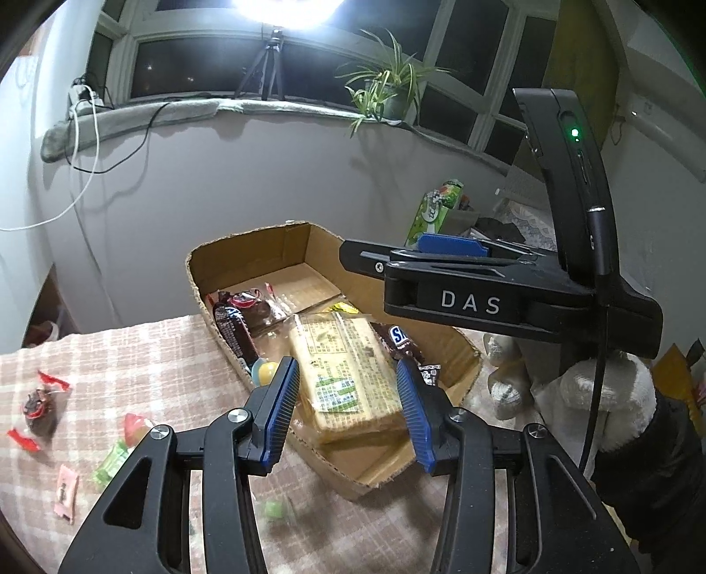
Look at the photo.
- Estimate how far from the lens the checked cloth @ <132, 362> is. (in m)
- about 0.180 m
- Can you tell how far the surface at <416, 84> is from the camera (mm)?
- about 534 mm
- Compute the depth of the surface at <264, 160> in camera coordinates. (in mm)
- about 534 mm
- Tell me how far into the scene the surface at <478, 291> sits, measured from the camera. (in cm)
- about 8.5 cm
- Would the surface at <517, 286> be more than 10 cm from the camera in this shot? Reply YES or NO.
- NO
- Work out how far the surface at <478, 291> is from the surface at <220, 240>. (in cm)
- about 24.7 cm
